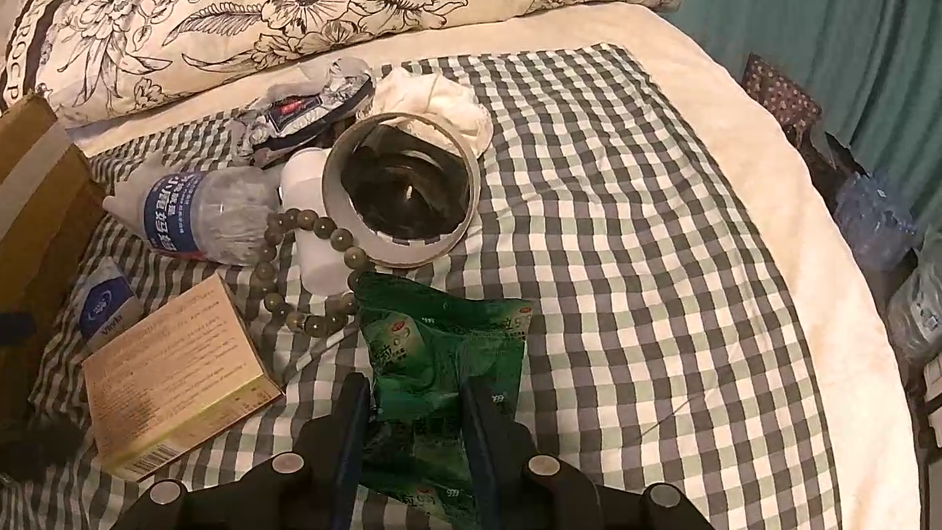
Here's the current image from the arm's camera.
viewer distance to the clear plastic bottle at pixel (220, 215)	222 mm.
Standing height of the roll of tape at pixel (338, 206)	31 mm.
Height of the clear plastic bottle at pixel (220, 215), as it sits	53 mm.
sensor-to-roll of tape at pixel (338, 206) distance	223 mm.
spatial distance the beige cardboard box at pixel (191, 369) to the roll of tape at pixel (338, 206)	117 mm.
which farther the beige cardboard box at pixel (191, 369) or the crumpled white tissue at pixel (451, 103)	The crumpled white tissue.
